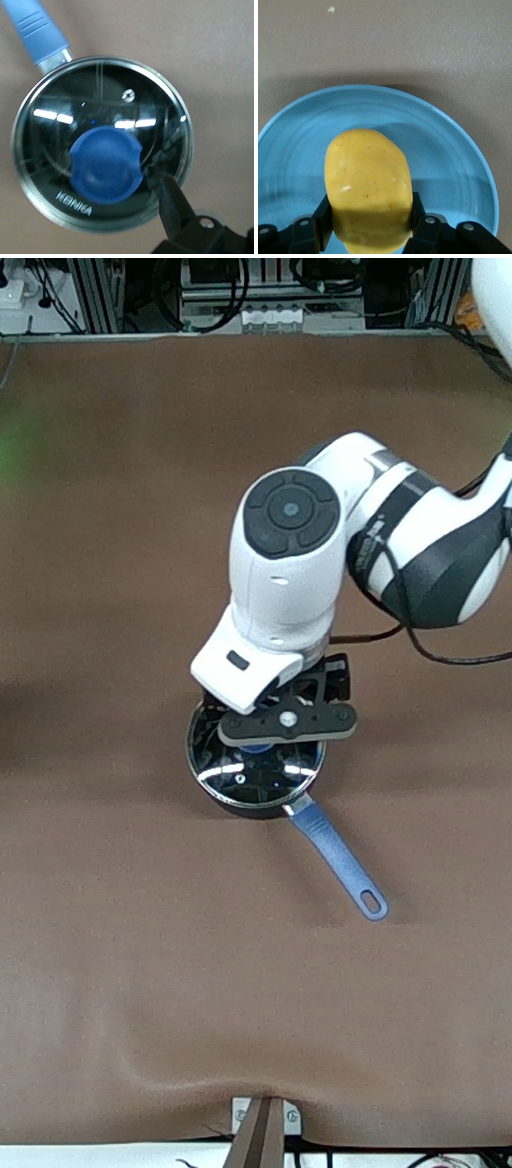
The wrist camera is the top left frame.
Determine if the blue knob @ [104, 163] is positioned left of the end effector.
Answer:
No
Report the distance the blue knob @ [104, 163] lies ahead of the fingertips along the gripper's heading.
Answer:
Close to 5.0 centimetres.
